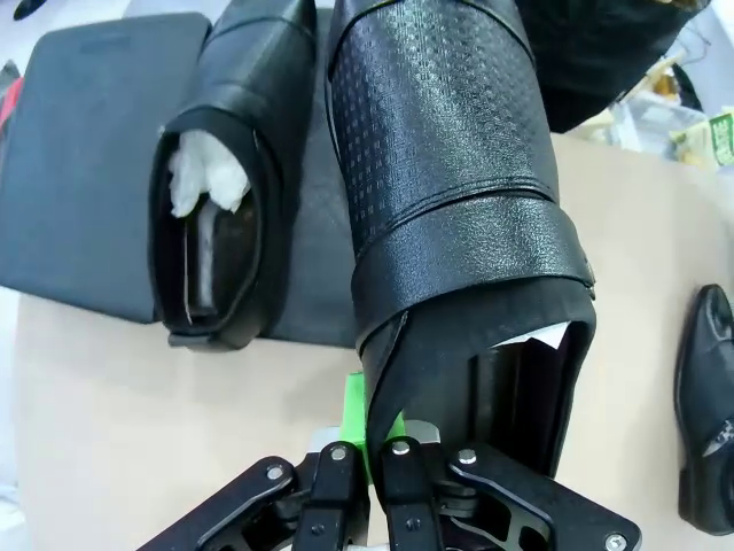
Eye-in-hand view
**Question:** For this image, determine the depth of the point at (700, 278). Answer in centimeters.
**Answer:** 37.1 centimeters

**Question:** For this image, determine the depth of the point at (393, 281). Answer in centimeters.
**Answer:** 10.3 centimeters

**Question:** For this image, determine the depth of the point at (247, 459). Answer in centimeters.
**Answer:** 32.9 centimeters

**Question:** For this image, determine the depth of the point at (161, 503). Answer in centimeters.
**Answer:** 31.6 centimeters

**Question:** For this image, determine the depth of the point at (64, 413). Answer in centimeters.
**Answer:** 32.5 centimeters

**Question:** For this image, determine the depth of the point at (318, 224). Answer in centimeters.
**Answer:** 28.5 centimeters

